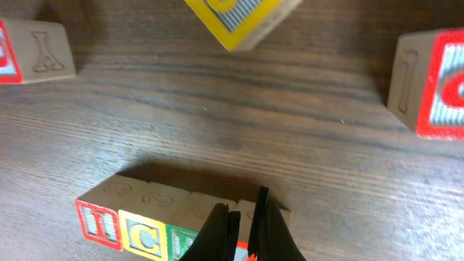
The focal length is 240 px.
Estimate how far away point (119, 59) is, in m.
0.131
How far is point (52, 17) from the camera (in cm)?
13.5
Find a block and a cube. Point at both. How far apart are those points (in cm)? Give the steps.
Block: pixel (36, 57), depth ≈ 12.1 cm
Cube: pixel (98, 204), depth ≈ 13.3 cm
Difference in the image plane ≈ 8.4 cm
Depth difference = 13.3 − 12.1 = 1.2 cm
Total distance = √(difference in the image plane² + depth difference²) = √(8.4² + 1.2²) = 8.5 cm
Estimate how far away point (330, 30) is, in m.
0.096
